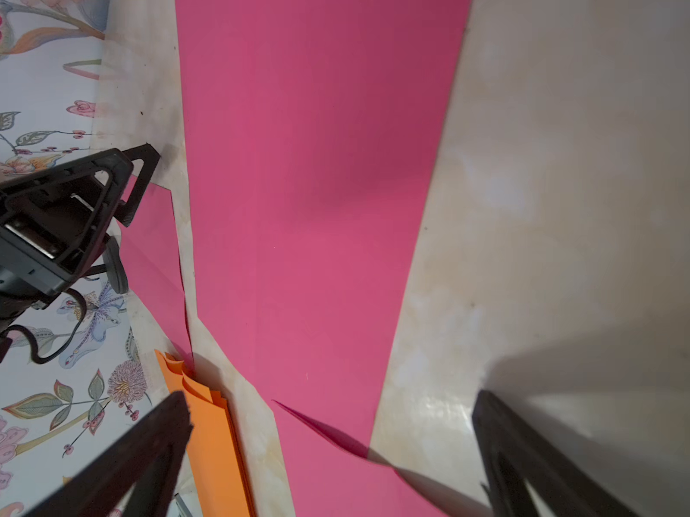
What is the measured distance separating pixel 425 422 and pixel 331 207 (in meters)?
0.09

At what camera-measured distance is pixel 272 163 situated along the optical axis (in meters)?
0.15

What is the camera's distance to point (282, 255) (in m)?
0.16

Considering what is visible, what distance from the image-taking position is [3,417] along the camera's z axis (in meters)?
0.53

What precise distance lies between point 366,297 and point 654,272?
0.09 metres

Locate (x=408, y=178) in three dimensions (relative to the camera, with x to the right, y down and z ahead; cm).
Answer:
(2.2, -2.6, 10.2)

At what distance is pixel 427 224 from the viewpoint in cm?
10.1

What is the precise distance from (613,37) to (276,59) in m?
0.12

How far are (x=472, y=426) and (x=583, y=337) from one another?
1.91 inches

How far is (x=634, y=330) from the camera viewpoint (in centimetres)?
7.3

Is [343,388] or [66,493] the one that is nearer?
[66,493]

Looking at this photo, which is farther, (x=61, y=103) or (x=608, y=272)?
(x=61, y=103)

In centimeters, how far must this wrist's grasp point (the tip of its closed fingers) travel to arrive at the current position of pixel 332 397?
6.7

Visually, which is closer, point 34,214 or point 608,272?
point 608,272

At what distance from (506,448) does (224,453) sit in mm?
298

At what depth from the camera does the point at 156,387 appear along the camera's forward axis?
0.55m

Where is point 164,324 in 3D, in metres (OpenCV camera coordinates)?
(-0.257, 0.087, 0.400)

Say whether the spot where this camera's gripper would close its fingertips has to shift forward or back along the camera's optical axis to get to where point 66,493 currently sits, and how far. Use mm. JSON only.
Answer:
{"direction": "back", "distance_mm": 39}

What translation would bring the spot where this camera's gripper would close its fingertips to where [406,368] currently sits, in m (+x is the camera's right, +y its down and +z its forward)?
(0.030, -0.006, 0.025)

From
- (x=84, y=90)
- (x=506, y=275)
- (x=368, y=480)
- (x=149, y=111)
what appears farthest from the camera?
(x=84, y=90)

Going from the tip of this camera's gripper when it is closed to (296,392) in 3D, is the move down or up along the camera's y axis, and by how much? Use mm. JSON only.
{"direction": "down", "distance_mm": 32}

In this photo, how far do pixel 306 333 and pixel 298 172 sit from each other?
0.08 m

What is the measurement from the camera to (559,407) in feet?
0.29

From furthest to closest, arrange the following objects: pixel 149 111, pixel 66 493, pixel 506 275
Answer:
pixel 149 111 → pixel 506 275 → pixel 66 493

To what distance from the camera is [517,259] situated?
86 mm

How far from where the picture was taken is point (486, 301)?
0.09 meters

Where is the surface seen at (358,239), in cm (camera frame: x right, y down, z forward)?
(0.5, -0.8, 12.3)
